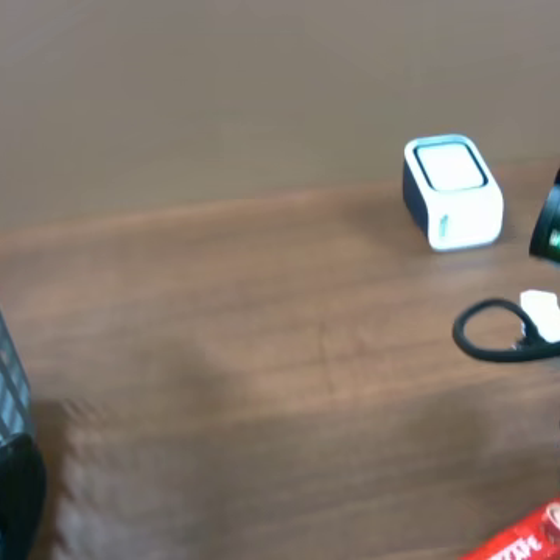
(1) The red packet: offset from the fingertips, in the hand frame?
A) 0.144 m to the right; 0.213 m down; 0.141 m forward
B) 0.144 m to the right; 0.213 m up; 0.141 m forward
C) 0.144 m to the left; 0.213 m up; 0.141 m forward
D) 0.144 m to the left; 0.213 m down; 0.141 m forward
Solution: A
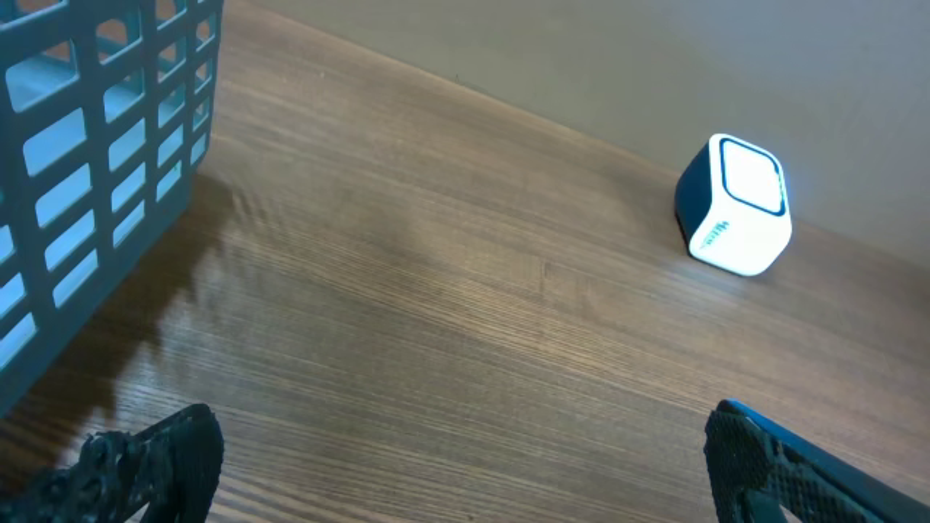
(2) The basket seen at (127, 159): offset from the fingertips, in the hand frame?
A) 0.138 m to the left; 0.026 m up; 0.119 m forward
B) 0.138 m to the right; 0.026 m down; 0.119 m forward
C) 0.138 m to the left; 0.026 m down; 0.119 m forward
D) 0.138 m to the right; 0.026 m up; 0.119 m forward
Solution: A
